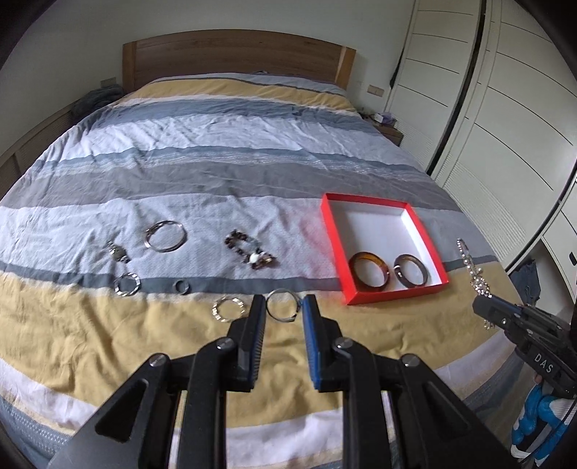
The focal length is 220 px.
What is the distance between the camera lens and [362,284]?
12.48 inches

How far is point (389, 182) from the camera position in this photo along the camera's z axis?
59.4 centimetres

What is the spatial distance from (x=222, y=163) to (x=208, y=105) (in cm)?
62.7

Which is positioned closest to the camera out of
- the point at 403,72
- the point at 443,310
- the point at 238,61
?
the point at 443,310

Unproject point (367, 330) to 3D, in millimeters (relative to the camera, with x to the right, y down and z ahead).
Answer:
(106, 128, 267)

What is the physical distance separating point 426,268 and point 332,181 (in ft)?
0.968

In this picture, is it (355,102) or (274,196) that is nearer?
(274,196)

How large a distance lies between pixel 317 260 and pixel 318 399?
206 mm

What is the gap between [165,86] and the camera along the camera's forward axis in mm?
1005

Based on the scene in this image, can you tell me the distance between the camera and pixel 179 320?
9.28 inches

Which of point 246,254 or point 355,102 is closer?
point 246,254

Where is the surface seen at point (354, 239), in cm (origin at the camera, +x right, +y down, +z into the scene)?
(11.9, 0.8, 39.3)

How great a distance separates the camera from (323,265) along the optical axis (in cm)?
34.3

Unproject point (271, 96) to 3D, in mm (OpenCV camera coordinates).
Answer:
(-101, -830, 1151)

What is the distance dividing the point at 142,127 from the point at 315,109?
0.905m

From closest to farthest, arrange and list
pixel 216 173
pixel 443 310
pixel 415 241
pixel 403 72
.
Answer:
pixel 443 310
pixel 415 241
pixel 216 173
pixel 403 72

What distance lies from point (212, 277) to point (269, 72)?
170.4 centimetres

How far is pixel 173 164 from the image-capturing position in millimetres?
478

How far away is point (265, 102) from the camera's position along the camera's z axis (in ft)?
3.384

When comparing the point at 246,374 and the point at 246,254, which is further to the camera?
the point at 246,254

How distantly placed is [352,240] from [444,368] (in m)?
0.278

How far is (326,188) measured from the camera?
496mm

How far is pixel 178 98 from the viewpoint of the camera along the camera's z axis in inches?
38.08
